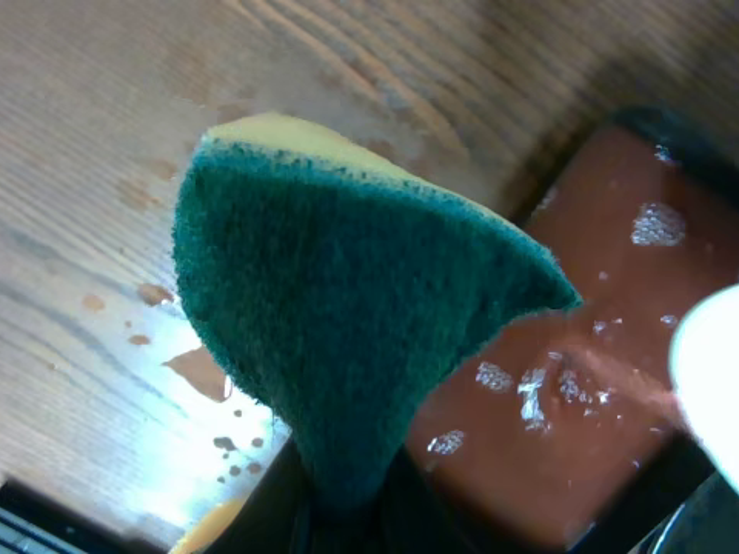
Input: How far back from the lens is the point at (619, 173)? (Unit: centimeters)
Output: Approximately 29.3 centimeters.
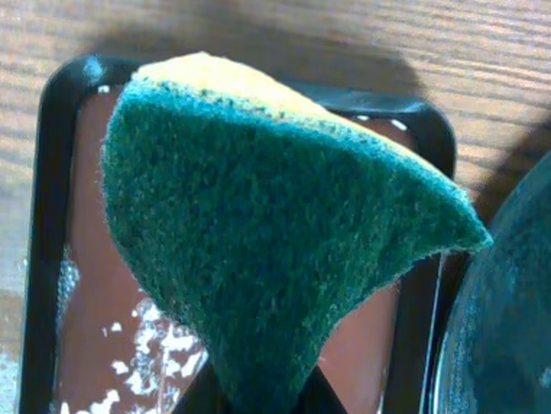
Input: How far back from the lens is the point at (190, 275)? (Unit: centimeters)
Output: Approximately 7.1 centimeters.
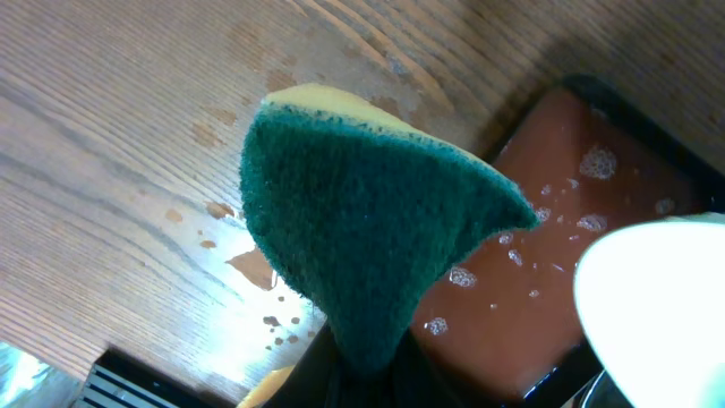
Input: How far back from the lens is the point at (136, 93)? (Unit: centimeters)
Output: Approximately 30.9 centimeters.
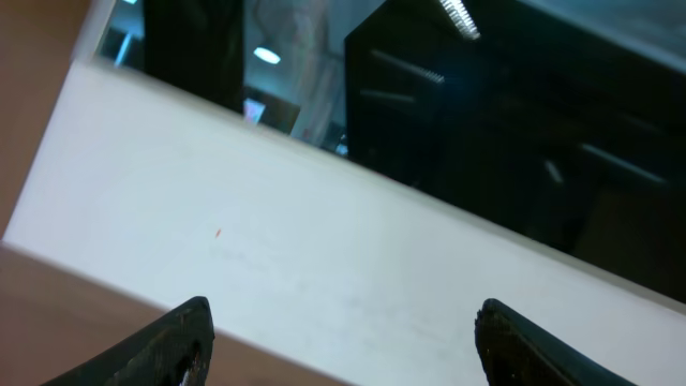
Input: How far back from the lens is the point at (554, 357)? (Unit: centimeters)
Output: Approximately 6.8 centimeters.
